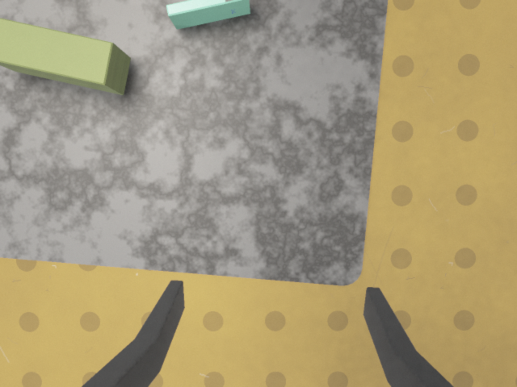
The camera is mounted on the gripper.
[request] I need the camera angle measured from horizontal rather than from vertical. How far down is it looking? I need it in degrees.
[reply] approx. 87°
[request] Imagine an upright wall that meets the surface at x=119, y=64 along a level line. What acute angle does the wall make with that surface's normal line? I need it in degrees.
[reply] approx. 90°
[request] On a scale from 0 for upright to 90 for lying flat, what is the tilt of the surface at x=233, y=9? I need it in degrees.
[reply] approx. 0°
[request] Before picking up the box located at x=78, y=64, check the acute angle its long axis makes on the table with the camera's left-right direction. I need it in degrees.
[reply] approx. 12°
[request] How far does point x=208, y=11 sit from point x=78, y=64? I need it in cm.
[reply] approx. 9.0 centimeters
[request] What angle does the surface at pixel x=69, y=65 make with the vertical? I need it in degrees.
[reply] approx. 90°
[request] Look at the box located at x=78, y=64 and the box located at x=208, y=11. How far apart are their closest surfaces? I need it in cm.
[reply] approx. 3.9 centimeters
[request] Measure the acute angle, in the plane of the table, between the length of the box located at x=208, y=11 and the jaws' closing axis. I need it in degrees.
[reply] approx. 13°
